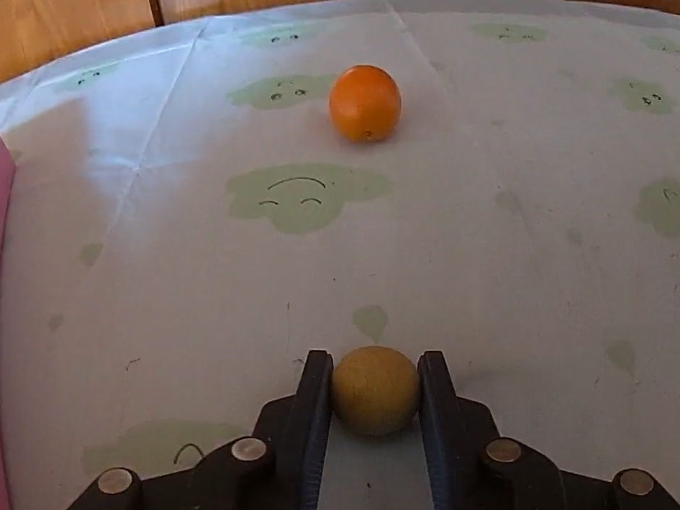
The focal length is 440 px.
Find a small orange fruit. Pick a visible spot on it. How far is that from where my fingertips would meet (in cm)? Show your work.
Where the fingertips would meet: at (371, 365), depth ≈ 13.1 cm
Small orange fruit: at (365, 103), depth ≈ 19.3 cm
Forward = object depth - fingertip depth = 19.3 - 13.1 = 6.2 cm
Right of the fingertips ≈ -0.3 cm
Down from the fingertips ≈ -10.1 cm
Straight-line distance = √(forward² + right² + down²) = √(6.2² + (-0.3)² + (-10.1)²) = 11.9 cm
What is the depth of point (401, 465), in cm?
10.7
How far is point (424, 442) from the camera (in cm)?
10.3
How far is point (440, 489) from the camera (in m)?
0.073
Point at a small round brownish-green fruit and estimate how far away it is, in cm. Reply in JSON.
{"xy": [377, 379], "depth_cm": 10.3}
